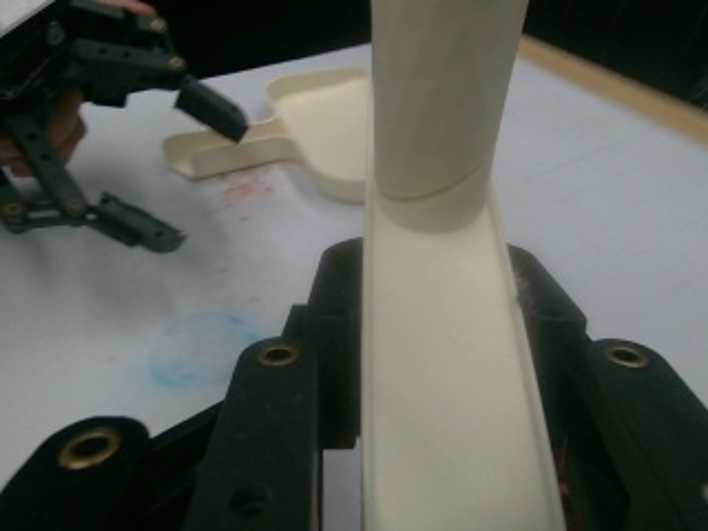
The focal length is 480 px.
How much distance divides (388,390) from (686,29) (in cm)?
177.1

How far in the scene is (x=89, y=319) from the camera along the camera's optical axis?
248 millimetres

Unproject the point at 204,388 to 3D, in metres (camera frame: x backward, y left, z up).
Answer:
(-0.217, 0.066, -0.054)

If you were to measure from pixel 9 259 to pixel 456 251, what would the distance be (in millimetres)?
285

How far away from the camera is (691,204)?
30.7cm

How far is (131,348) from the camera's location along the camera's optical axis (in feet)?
0.77

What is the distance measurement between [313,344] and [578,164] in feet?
1.08

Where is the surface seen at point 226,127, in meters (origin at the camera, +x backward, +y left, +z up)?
(-0.266, 0.069, 0.075)

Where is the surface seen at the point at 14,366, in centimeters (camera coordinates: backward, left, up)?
(-23.0, 15.5, -4.6)

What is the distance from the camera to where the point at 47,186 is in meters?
0.21

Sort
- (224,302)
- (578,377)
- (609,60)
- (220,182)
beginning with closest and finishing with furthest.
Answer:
(578,377) < (224,302) < (220,182) < (609,60)

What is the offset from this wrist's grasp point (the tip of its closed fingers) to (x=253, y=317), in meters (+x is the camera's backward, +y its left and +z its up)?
(-0.134, 0.066, -0.020)

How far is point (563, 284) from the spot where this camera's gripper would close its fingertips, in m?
0.18

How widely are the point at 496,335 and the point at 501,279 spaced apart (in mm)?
12

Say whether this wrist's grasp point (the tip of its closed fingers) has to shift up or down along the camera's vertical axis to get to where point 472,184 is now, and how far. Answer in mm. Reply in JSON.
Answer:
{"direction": "up", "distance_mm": 23}

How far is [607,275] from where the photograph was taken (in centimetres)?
26.1

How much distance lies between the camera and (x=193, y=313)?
249 millimetres

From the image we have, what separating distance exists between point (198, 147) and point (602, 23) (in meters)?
1.42

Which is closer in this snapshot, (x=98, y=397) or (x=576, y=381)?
(x=576, y=381)

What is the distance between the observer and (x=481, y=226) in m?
0.10

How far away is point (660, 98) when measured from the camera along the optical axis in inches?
17.86

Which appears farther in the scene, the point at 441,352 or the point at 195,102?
the point at 195,102

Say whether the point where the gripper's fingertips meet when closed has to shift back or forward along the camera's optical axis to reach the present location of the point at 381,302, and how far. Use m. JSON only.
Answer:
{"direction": "back", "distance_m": 0.026}

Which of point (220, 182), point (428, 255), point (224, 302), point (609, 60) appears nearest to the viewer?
point (428, 255)

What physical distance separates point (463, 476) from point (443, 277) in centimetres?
3.6

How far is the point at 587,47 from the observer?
1.36 meters

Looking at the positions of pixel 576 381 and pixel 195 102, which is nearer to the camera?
pixel 576 381
